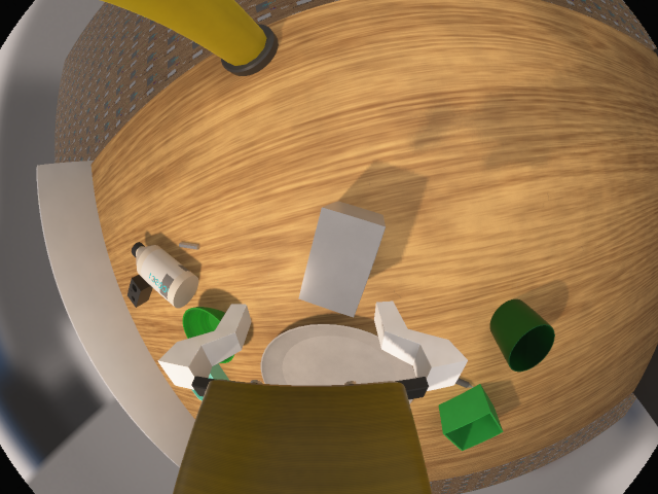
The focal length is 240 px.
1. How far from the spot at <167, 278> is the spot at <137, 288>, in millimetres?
151 mm
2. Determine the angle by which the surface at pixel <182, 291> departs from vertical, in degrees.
1°
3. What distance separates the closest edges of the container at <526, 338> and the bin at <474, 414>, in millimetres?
102 mm
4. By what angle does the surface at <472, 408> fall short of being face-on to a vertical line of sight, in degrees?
90°
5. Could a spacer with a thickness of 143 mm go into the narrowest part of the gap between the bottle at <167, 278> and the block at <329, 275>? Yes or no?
Yes
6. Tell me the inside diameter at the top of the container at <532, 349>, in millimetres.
75 mm
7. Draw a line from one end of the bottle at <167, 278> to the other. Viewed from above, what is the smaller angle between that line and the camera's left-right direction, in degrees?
27°
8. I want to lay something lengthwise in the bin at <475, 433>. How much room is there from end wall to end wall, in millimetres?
100 mm
